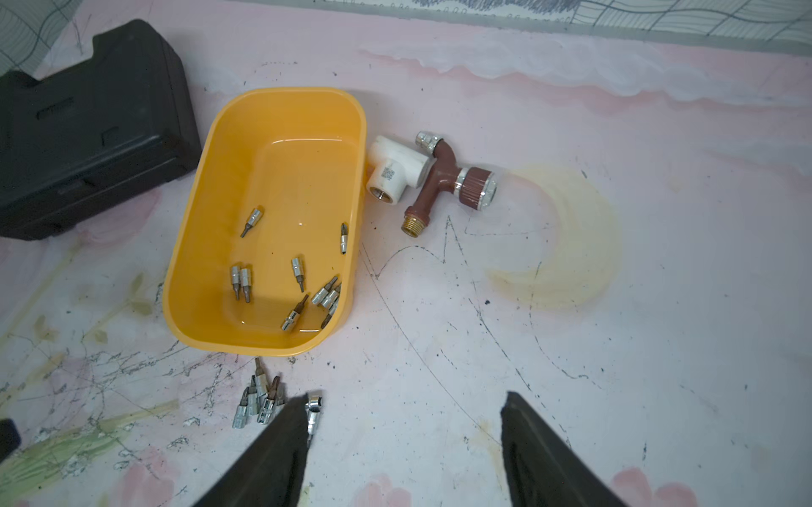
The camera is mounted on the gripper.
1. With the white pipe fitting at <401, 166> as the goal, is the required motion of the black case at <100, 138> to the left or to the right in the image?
right
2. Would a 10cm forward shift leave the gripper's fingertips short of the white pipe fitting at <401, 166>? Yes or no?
yes
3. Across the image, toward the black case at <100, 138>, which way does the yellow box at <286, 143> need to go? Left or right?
left
